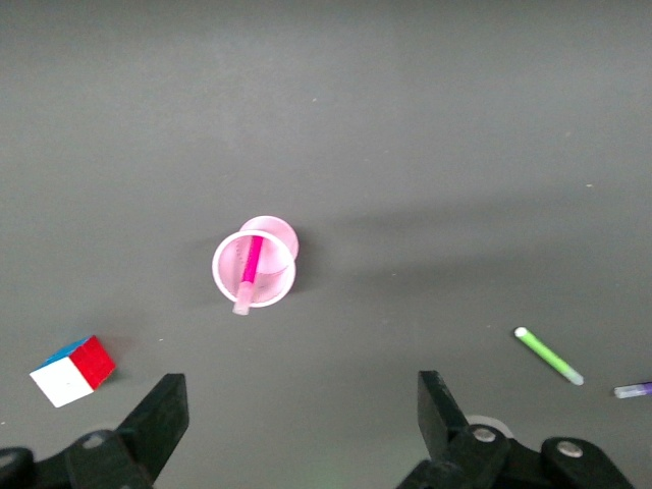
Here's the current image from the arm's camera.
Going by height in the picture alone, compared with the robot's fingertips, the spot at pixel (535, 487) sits lower.
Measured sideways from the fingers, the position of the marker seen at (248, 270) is 8.3 cm to the left.
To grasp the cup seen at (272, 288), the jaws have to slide left.
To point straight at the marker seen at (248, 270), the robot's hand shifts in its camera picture up.
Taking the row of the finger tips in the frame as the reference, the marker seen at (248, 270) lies above it.
